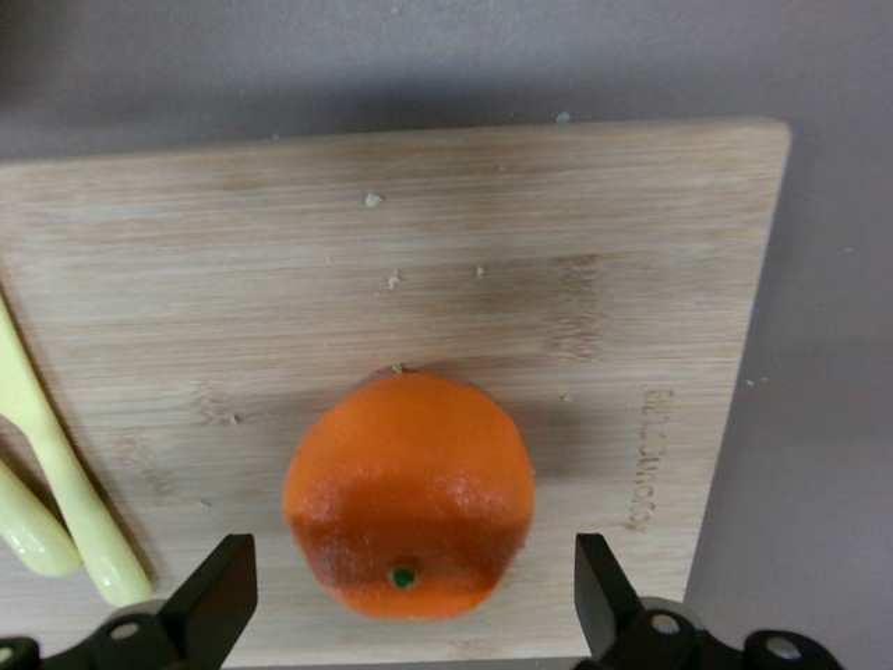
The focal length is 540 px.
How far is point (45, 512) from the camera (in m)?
0.204
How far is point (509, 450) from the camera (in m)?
0.158
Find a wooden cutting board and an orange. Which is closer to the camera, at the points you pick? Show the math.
Wooden cutting board: at (558, 251), depth ≈ 15.9 cm
Orange: at (408, 489), depth ≈ 13.9 cm
Compare the depths: 13.9 < 15.9
Closer to the camera: orange
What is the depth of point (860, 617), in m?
0.263
